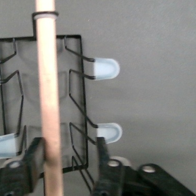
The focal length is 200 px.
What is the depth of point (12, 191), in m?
0.087
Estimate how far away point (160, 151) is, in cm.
39.4
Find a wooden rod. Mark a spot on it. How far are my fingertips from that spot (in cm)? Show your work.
Where the fingertips would meet: at (70, 156), depth ≈ 16.4 cm
Wooden rod: at (49, 100), depth ≈ 15.4 cm
Ahead = object depth - fingertip depth = 15.4 - 16.4 = -1.0 cm
Right of the fingertips ≈ -1.5 cm
Down from the fingertips ≈ -4.7 cm
Total distance = sqrt(ahead^2 + right^2 + down^2) = sqrt((-1.0)^2 + (-1.5)^2 + (-4.7)^2) = 5.0 cm
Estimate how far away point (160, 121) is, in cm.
38.9
